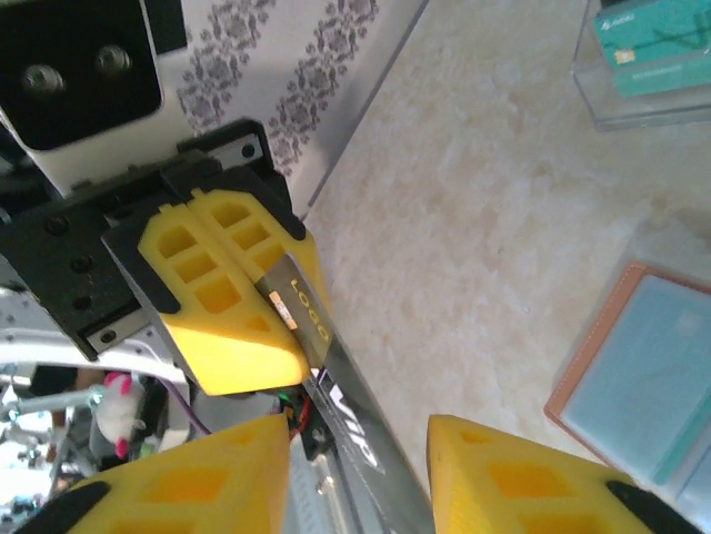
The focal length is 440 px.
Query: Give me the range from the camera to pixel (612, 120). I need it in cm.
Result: 29.1 centimeters
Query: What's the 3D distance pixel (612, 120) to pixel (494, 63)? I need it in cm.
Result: 17.1 centimeters
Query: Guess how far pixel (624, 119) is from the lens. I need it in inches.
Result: 11.1 inches
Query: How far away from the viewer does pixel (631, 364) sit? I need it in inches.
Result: 9.0 inches
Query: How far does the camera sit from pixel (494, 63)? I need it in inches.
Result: 16.7 inches
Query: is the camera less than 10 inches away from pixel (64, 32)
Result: yes
